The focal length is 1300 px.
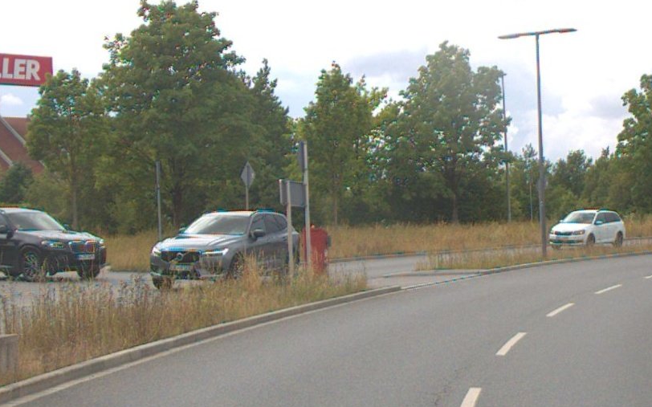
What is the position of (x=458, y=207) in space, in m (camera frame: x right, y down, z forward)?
(7.20, 0.20, 70.16)

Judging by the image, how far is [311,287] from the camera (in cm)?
2263

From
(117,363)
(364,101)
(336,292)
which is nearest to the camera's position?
(117,363)

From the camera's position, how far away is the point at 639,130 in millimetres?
72208

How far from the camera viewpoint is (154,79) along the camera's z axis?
62.1m

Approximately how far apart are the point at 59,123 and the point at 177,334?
41304 millimetres

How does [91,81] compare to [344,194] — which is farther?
[344,194]

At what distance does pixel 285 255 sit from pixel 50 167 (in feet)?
116

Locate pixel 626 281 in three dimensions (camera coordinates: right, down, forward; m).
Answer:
(7.09, 1.75, 30.13)

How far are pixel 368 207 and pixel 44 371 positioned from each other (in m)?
58.4

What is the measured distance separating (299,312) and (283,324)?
7.12ft

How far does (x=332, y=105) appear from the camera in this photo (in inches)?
2415

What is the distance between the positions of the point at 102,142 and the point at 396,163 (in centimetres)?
2016

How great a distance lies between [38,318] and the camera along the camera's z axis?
1559cm

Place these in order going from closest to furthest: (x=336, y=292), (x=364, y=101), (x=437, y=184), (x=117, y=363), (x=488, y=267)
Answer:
(x=117, y=363), (x=336, y=292), (x=488, y=267), (x=364, y=101), (x=437, y=184)

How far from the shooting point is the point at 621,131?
76.7 m

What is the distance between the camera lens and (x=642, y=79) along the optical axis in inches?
3009

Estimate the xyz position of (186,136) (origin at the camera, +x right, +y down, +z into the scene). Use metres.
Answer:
(-6.92, -3.20, 65.64)

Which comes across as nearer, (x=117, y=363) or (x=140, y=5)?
(x=117, y=363)

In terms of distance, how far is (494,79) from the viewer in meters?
69.5

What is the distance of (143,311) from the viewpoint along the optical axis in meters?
15.4

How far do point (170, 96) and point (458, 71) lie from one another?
52.8ft

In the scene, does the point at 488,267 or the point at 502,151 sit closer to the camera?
the point at 488,267
